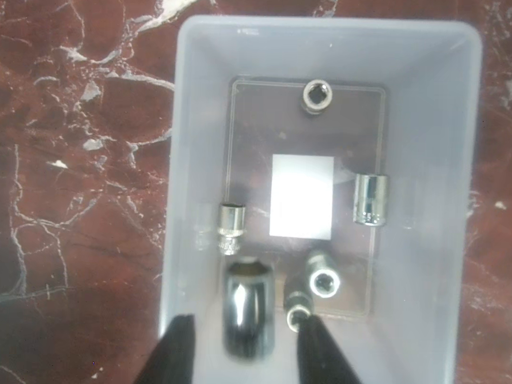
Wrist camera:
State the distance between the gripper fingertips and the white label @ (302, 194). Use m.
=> Approx. 0.103 m.
